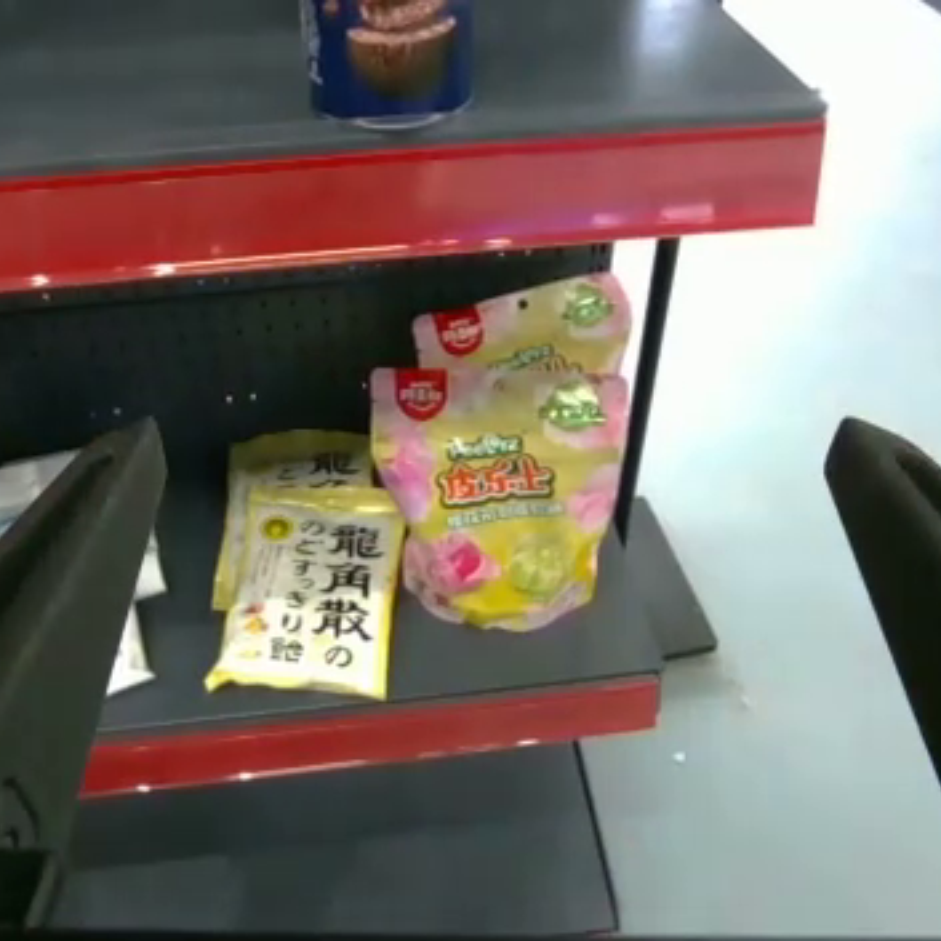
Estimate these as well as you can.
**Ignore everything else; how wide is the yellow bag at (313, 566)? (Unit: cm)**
About 12.1 cm.

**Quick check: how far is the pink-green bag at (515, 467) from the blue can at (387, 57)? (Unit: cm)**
About 32.7 cm.

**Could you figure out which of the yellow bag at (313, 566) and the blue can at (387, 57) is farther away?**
The yellow bag.

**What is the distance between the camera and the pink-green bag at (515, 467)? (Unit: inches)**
About 23.6 in.

